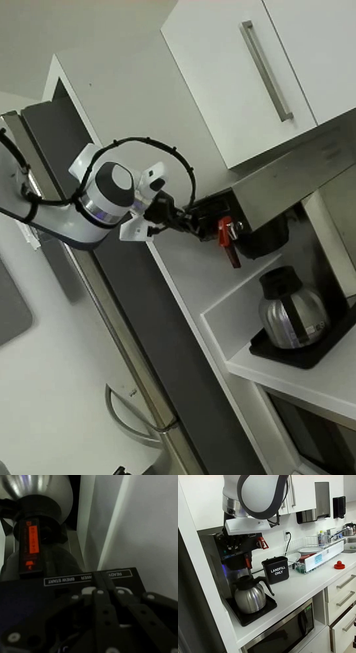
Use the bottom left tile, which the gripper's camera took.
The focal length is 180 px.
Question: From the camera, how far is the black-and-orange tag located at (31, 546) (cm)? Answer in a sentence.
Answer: The estimated depth of the black-and-orange tag located at (31, 546) from the camera is 20.2 cm.

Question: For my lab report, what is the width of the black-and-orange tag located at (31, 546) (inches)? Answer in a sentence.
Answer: A grasp on the black-and-orange tag located at (31, 546) requires a jaw opening of about 0.9 in.

